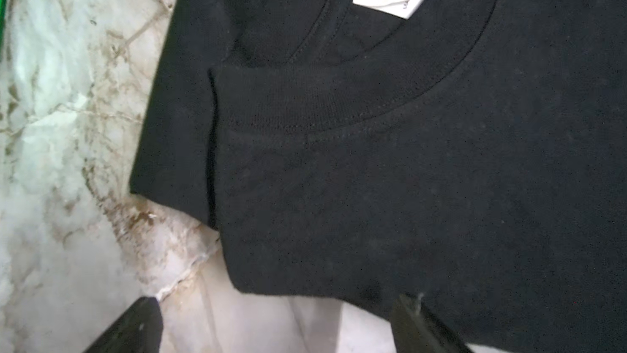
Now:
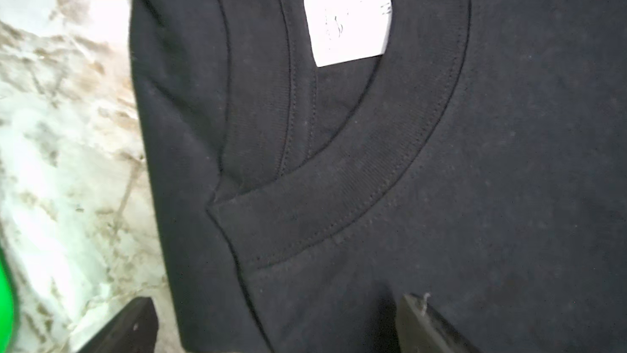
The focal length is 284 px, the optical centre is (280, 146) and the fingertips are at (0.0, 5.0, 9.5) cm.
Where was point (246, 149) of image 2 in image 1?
[268, 33]
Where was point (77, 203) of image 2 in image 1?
[93, 16]
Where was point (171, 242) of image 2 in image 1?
[161, 87]
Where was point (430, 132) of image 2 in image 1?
[420, 93]
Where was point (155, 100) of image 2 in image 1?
out of view
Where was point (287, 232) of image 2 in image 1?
[271, 113]
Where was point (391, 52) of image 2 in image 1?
[415, 18]
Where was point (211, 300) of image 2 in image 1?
[175, 150]
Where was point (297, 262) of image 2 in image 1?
[269, 140]
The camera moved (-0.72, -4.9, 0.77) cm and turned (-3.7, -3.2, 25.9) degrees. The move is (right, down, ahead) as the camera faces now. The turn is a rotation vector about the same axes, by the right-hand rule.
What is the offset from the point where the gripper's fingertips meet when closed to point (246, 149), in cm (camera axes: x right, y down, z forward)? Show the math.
Same point in image 1: (268, 33)
Lens distortion: small
Corrected for the turn = (268, 33) rotated by (3.7, 3.2, -25.9) degrees = (230, 26)
Shift in y = 26 - 149 = -123 px
Pixels from centre = 26 - 146 = -120 px
Depth = (focal length * move down - pixels from centre * move ahead) / shift = (284 * (-4.9) - (-120) * 0.77) / (-123) = (-1391.6 - (-92.4)) / (-123) = -1299.2 / (-123) = 10.6 cm
Right of the camera = (x - centre x) * depth / focal length = (246 - 280) * 10.6 / 284 = -1.3 cm
Down from the camera = (y - centre y) * depth / focal length = (149 - 146) * 10.6 / 284 = 0.1 cm
Offset = (right, down, depth) - fingertips = (-1.3, 0.1, 10.6) - (0.0, 5.0, 9.5) = (-1.3, -4.9, 1.1) cm
Would the fingertips close on that exact spot? no
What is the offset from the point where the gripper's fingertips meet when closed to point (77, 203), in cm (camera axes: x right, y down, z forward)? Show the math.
Same point in image 1: (93, 16)
Lens distortion: small, but non-square pixels can throw off triangulation
Estimated depth ≈ 13.2 cm
Right of the camera ≈ -9.4 cm
Down from the camera ≈ 2.5 cm
Offset = (right, down, depth) - fingertips = (-9.4, 2.5, 13.2) - (0.0, 5.0, 9.5) = (-9.4, -2.5, 3.7) cm
Would the fingertips close on that exact spot? no
